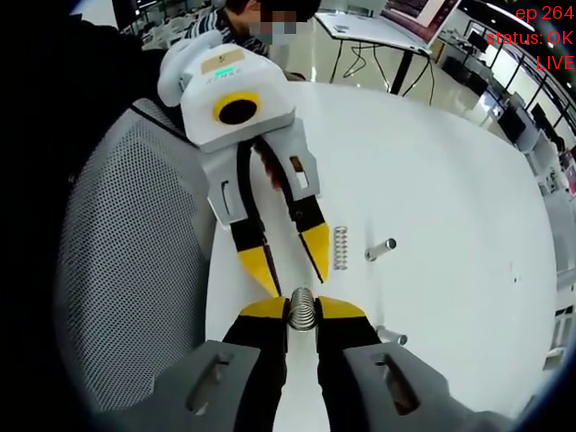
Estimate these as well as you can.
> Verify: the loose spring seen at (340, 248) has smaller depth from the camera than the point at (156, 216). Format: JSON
{"value": false}
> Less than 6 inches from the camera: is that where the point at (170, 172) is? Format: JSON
{"value": false}
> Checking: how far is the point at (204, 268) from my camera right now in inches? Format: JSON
{"value_in": 9.7}
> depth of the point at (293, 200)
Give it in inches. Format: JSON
{"value_in": 5.7}
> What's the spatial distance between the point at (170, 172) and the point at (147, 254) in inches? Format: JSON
{"value_in": 3.8}
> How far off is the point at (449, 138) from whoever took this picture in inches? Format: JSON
{"value_in": 12.5}
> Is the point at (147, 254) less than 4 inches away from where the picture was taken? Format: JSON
{"value": false}
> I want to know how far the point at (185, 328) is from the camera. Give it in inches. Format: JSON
{"value_in": 7.7}
